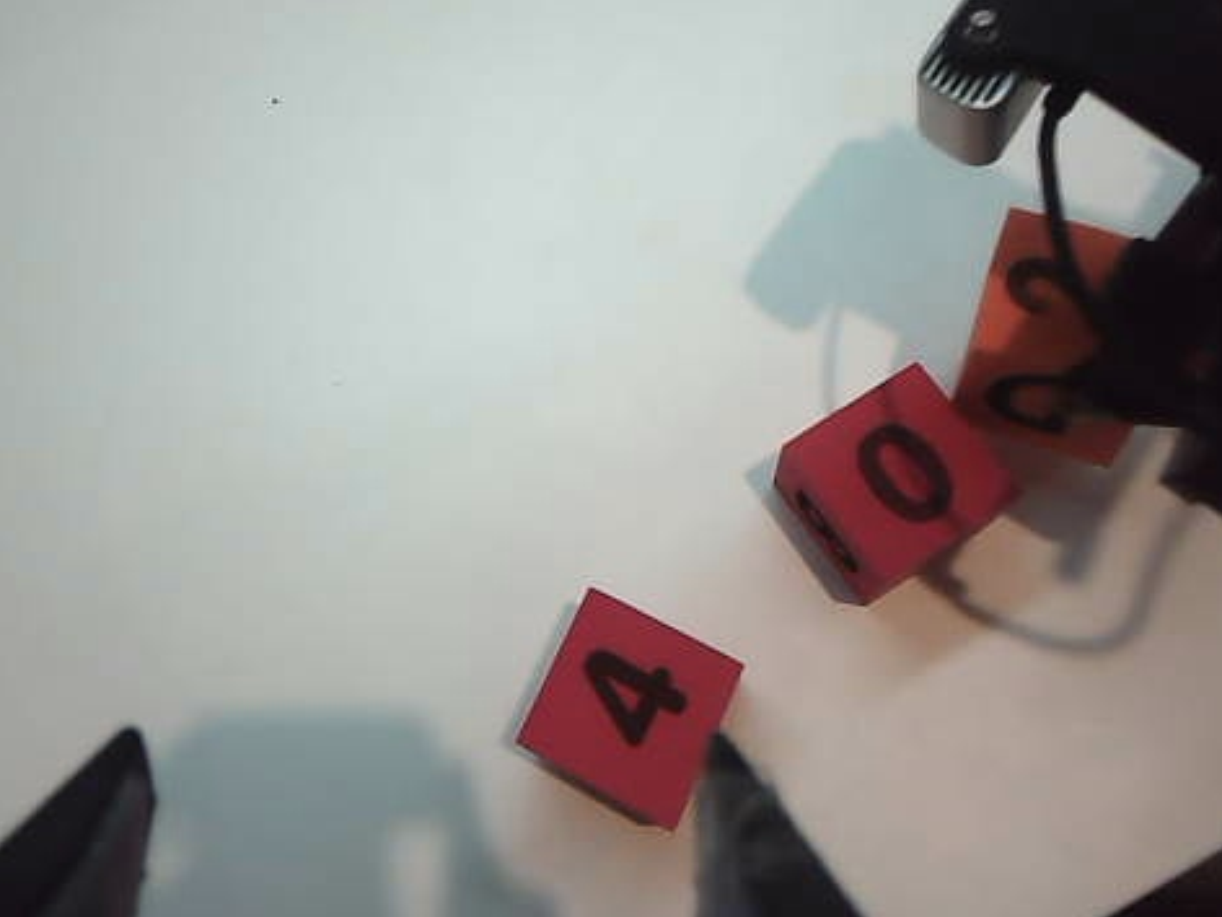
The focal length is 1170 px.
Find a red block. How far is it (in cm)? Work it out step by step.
Position in the image: (625, 716)
Opposite edges: (591, 789), (672, 627)
Size in pixels = sqrt((672 - 591)^2 + (789 - 627)^2) = 181 px
Actual size: about 5.1 cm
Distance from the camera = focal length * actual size / size in pixels = 1170 * 5.1 / 181 = 33.0 cm
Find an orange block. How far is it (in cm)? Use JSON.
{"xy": [1034, 330], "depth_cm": 35.1}
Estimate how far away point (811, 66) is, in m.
0.471
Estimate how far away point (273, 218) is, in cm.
47.7
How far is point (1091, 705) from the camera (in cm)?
37.2
